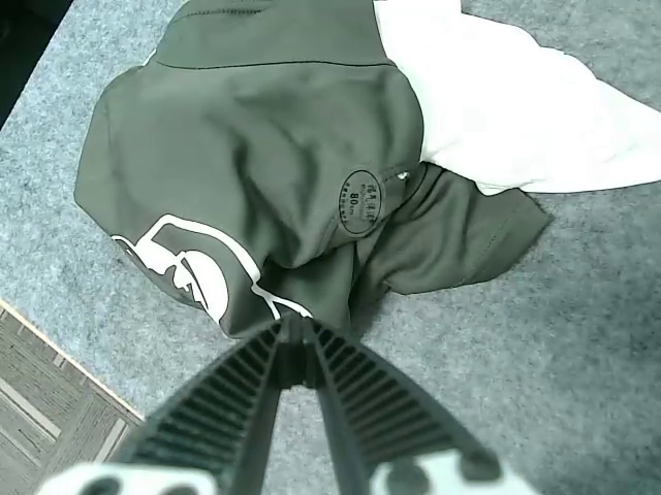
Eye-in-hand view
A horizontal line sweeps up the photo from the bottom edge. Which of the white graphic near (198, 273) or the round label near (362, 190) does it touch first? The white graphic.
If a reach ended at the round label near (362, 190) instead of the white graphic near (198, 273), which way must the arm go to fix it, left or right? Left.
Tapping the white graphic near (198, 273) on its left edge sends it which way, away from the centre or toward the centre of the image? Toward the centre.
